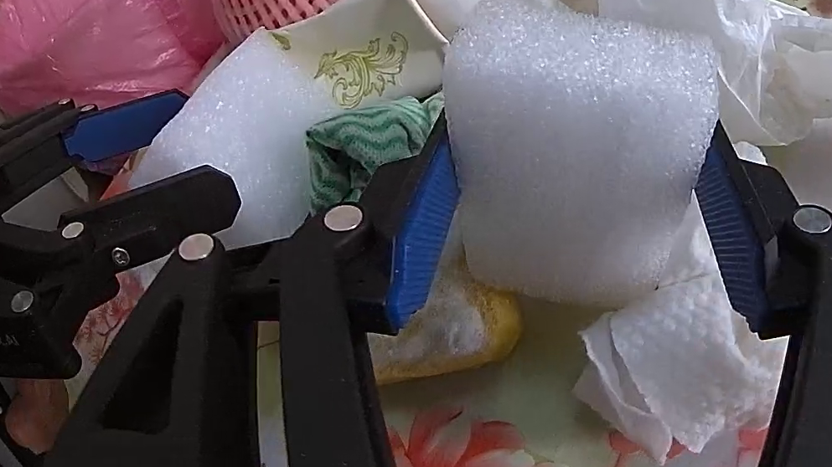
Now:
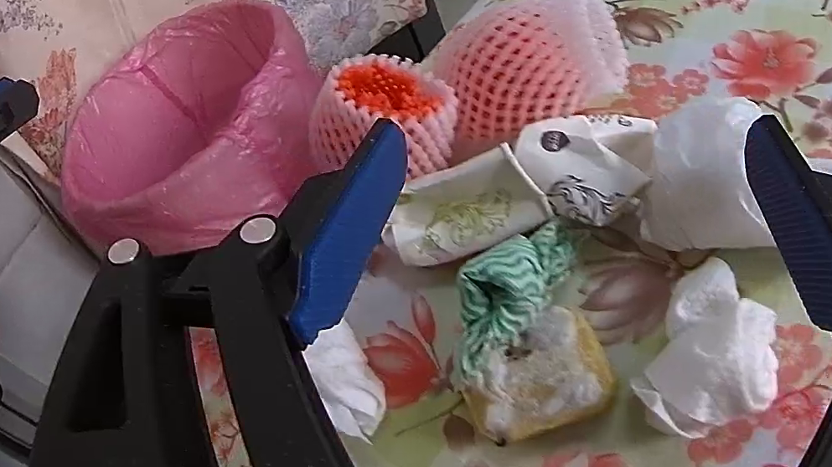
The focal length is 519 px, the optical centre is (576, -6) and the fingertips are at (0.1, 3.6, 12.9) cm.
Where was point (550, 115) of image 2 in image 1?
out of view
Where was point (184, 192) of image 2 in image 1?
[72, 43]
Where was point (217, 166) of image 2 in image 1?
[105, 12]
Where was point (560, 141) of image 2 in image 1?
out of view
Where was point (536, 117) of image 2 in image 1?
out of view
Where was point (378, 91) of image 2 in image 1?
out of view
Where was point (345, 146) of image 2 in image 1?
out of view
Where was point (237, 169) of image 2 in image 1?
[127, 15]
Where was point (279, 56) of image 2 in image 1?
out of view
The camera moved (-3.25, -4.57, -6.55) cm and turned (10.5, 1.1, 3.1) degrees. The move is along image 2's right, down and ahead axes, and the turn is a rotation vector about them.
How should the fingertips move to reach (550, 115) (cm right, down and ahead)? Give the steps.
Same point in image 1: out of view, so can't triangulate
Depth ≈ 27.8 cm
Right of the camera = (x − centre x) × depth ÷ focal length = (550 − 576) × 27.8 ÷ 519 = -1.4 cm
Down from the camera = (y − centre y) × depth ÷ focal length = (115 − (-6)) × 27.8 ÷ 519 = 6.5 cm
From the fingertips = (right, down, depth) − fingertips = (-1.4, 6.5, 27.8) − (0.1, 3.6, 12.9) = (-1.5, 2.9, 14.9) cm
Between the fingers? no
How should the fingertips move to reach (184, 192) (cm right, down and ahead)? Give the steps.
Same point in image 1: (72, 43)
Lens distortion: too large to triangulate
Depth ≈ 21.9 cm
Right of the camera ≈ -22.6 cm
Down from the camera ≈ 11.4 cm
From the fingertips = (right, down, depth) − fingertips = (-22.6, 11.4, 21.9) − (0.1, 3.6, 12.9) = (-22.7, 7.8, 9.0) cm
Between the fingers? no
